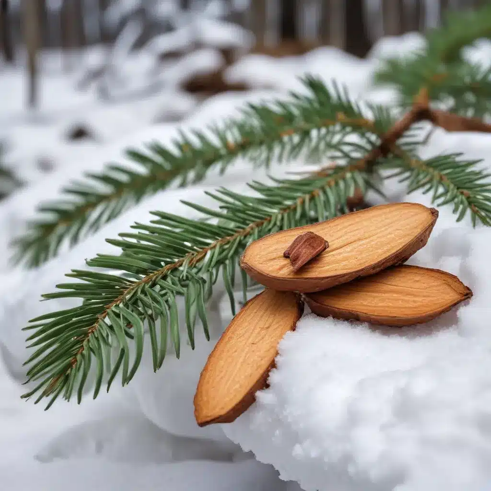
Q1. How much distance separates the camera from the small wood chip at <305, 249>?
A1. 0.23 meters.

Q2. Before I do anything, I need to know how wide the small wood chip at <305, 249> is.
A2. roughly 0.01 meters

